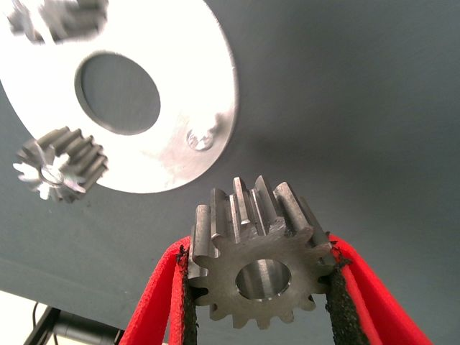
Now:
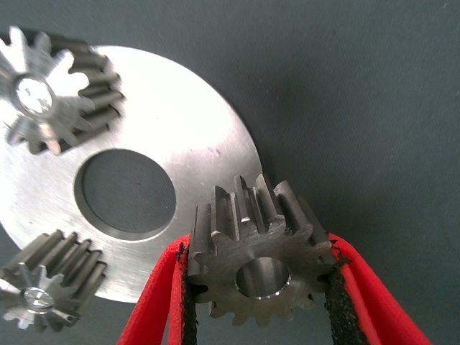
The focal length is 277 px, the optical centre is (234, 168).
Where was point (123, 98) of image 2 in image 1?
[107, 2]
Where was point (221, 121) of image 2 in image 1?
[196, 25]
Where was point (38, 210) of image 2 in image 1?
[47, 106]
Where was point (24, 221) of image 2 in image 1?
[38, 116]
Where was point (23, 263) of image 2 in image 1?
[38, 145]
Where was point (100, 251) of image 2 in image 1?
[101, 146]
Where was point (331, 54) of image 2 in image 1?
out of view
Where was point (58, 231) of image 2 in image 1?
[65, 127]
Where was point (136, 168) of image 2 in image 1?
[126, 71]
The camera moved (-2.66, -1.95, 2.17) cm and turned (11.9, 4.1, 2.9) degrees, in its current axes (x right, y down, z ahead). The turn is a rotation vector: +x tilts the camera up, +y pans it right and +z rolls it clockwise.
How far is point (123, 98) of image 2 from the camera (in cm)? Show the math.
In image 1: (107, 2)
Lens distortion: small
With the camera's turn undone = (107, 2) rotated by (-11.9, -4.1, -2.9) degrees = (89, 75)
Shift in x = 89 - 123 = -34 px
Pixels from centre = 89 - 234 = -145 px
Depth = (focal length * move right - pixels from centre * move ahead) / shift = (277 * (-2.66) - (-145) * 2.17) / (-34) = (-736.82 - (-314.65)) / (-34) = -422.17 / (-34) = 12.4 cm
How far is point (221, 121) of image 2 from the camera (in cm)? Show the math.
In image 1: (196, 25)
Lens distortion: small
With the camera's turn undone = (196, 25) rotated by (-11.9, -4.1, -2.9) degrees = (174, 93)
Shift in x = 174 - 221 = -47 px
Pixels from centre = 174 - 234 = -60 px
Depth = (focal length * move right - pixels from centre * move ahead) / shift = (277 * (-2.66) - (-60) * 2.17) / (-47) = (-736.82 - (-130.2)) / (-47) = -606.62 / (-47) = 12.9 cm
